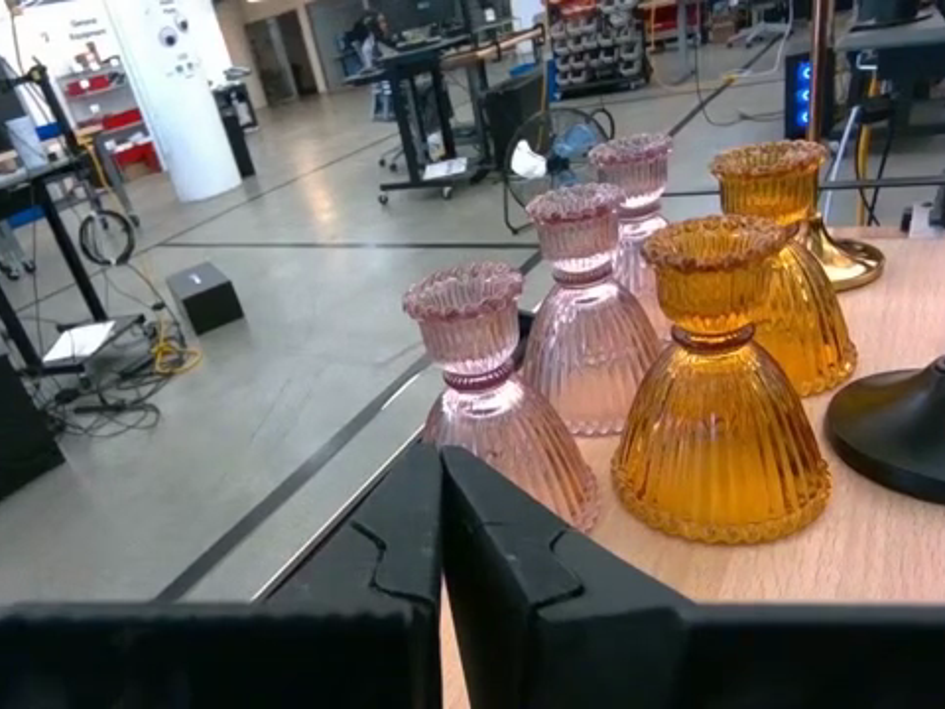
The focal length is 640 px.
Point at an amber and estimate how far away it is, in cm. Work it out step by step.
Pixel: (766, 174)
Edge pixels: (765, 145), (805, 394)
Apparent size = sqrt((805 - 765)^2 + (394 - 145)^2) = 252 px
Real size ≈ 10.4 cm
Depth = focal length * real size / apparent size = 640 * 10.4 / 252 = 26.4 cm
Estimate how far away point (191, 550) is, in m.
1.766
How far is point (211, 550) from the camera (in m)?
1.744
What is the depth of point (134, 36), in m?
5.008
